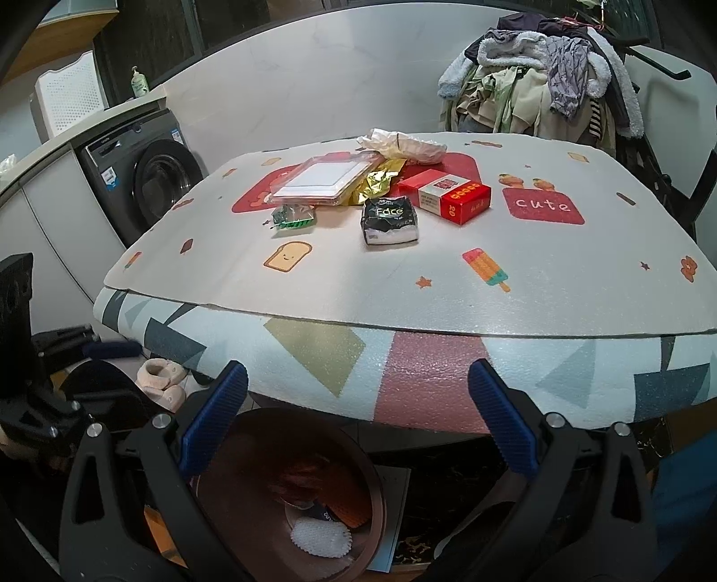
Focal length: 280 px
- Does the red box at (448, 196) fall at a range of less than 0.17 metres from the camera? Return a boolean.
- false
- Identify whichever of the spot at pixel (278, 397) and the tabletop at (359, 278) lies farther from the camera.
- the tabletop at (359, 278)
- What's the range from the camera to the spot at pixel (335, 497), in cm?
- 34.2 centimetres
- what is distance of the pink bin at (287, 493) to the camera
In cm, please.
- 37.6 centimetres
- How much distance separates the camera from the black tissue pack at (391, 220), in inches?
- 9.7 inches
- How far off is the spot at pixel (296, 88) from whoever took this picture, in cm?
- 96.5 centimetres
